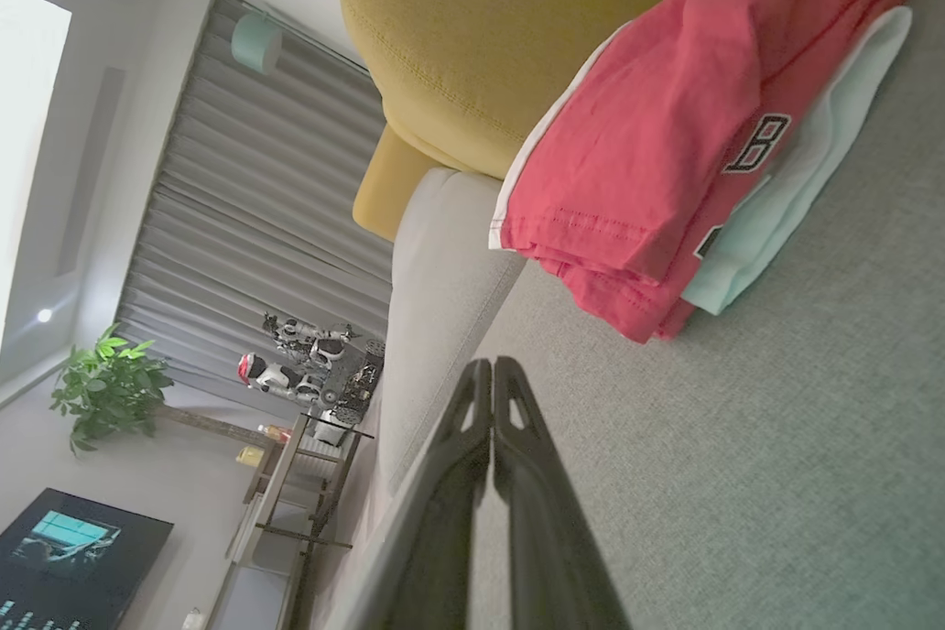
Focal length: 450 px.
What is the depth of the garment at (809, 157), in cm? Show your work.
Real size ≈ 12.4 cm
Endpoints: (699, 307), (910, 21)
Size in pixels = √((910 - 699)² + (307 - 21)²) = 355 px
Depth = focal length × real size / size in pixels = 450 × 12.4 / 355 = 15.7 cm
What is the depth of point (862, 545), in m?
0.120
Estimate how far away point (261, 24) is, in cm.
269.9
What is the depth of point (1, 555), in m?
2.074
